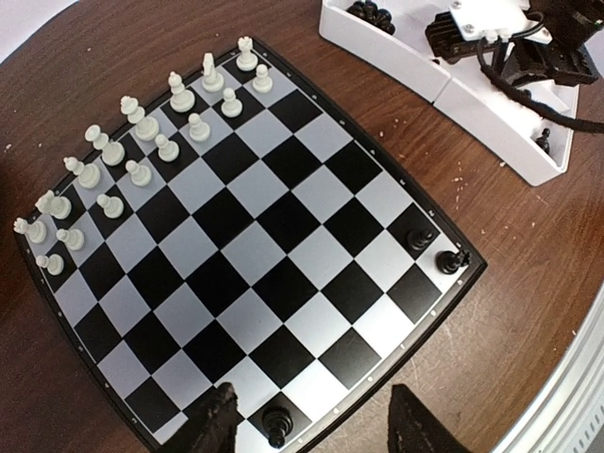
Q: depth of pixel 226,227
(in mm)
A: Roughly 209 mm from the viewpoint.
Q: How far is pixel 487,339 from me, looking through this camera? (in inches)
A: It's roughly 8.8 in from the lens.
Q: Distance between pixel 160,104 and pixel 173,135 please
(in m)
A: I'd say 0.036 m.
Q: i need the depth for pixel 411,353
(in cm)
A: Looks like 20.1 cm.
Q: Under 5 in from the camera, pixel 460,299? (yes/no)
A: No
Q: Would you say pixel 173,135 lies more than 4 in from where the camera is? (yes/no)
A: Yes
